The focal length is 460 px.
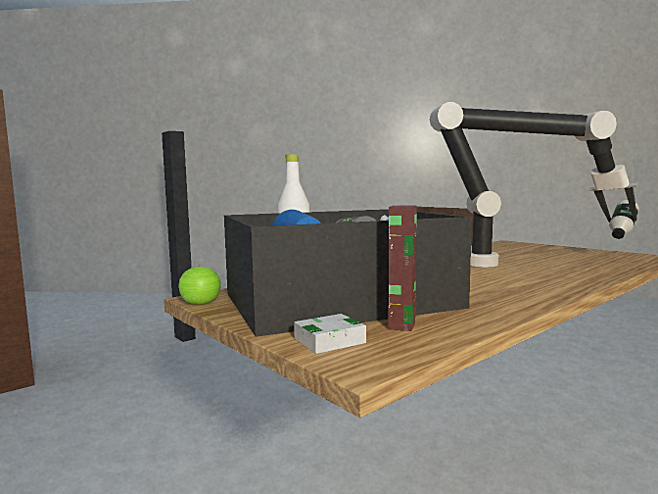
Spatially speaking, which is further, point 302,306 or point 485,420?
point 485,420

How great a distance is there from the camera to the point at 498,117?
3.837ft

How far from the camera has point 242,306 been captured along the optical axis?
816mm

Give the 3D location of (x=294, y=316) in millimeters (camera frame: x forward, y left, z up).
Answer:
(732, 55, -110)

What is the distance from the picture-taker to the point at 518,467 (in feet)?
5.179

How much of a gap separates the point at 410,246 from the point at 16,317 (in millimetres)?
2269

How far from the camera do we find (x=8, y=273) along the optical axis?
2.210m

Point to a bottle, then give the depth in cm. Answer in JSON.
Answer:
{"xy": [622, 220], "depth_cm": 126.1}

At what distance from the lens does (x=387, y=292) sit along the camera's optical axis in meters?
0.786

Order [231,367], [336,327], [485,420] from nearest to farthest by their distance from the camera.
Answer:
[336,327] → [485,420] → [231,367]

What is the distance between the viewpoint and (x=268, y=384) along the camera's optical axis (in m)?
2.275

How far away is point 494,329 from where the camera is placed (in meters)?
0.726

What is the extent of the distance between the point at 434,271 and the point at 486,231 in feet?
1.634

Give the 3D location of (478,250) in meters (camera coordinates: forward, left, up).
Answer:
(1.255, -0.411, -0.010)

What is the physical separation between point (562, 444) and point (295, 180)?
1.453 m

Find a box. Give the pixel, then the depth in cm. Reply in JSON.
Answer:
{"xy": [401, 267], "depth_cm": 71.5}

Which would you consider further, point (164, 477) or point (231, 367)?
point (231, 367)

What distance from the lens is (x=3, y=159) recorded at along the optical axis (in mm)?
2156

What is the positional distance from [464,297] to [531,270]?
45.9 centimetres
